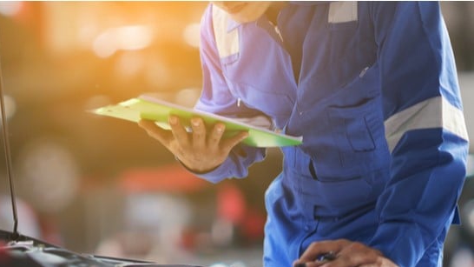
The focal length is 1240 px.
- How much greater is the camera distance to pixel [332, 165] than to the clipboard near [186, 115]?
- 0.37 meters
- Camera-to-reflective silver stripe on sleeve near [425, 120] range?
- 1.99 meters
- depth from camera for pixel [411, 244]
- 1.90 meters
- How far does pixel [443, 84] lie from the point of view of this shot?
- 2.05 meters
